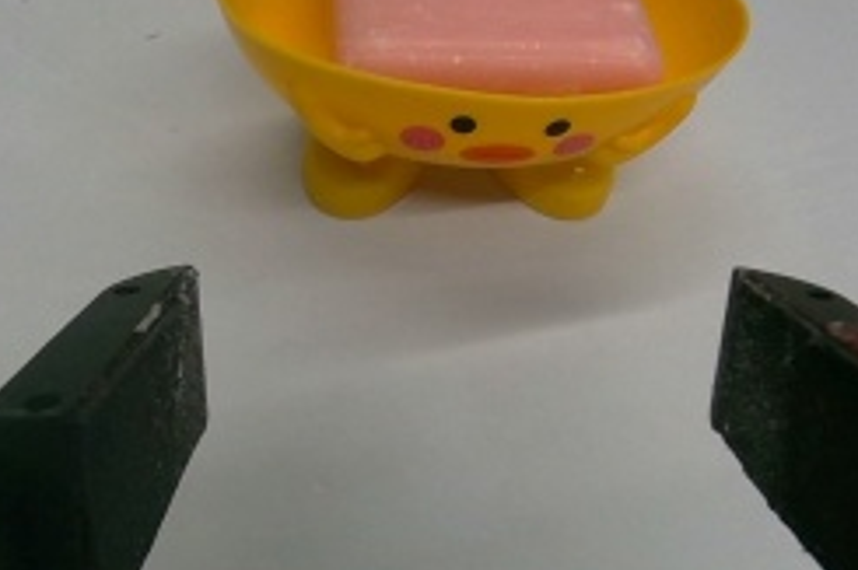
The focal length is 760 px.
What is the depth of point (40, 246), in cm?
19.2
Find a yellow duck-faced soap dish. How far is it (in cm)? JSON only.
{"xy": [464, 85], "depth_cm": 16.8}
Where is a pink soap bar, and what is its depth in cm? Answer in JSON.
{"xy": [474, 12], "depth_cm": 17.3}
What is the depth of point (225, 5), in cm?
16.6
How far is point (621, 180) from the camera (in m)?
0.23
